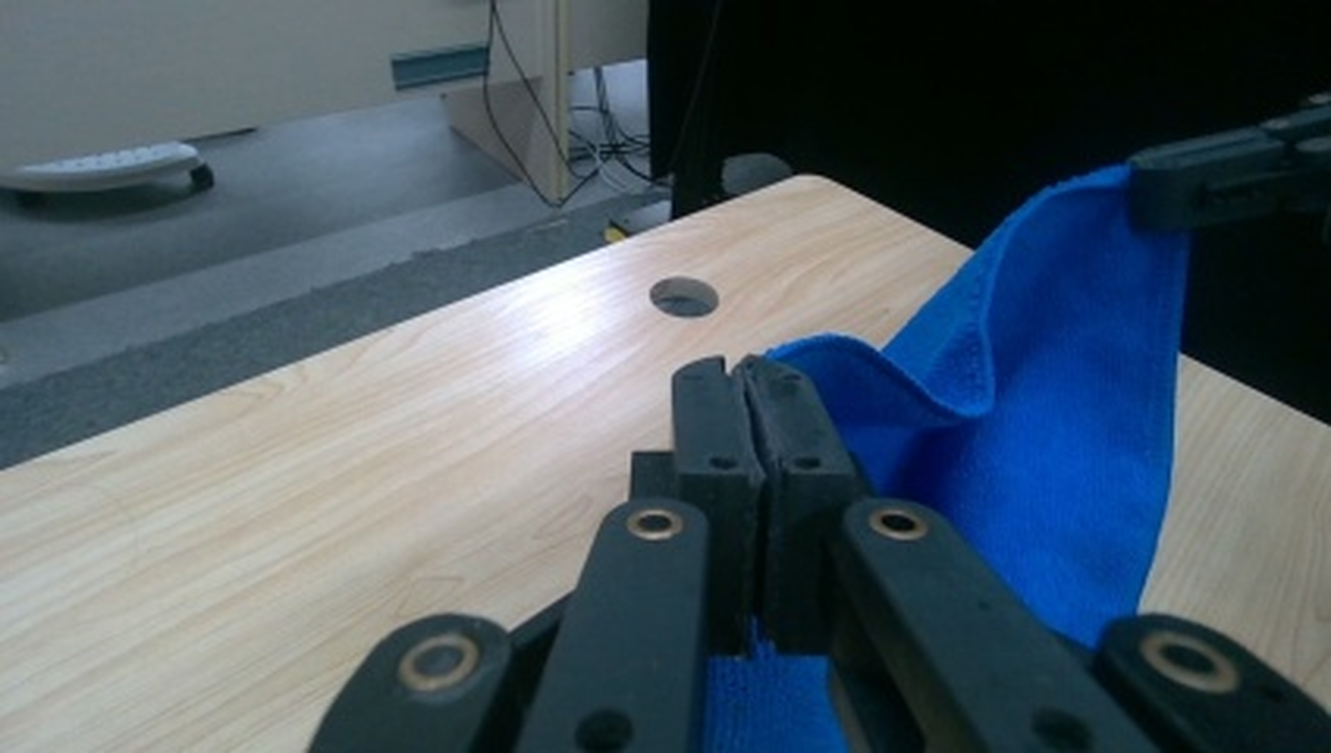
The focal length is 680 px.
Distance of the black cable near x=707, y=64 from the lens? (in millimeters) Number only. 1421
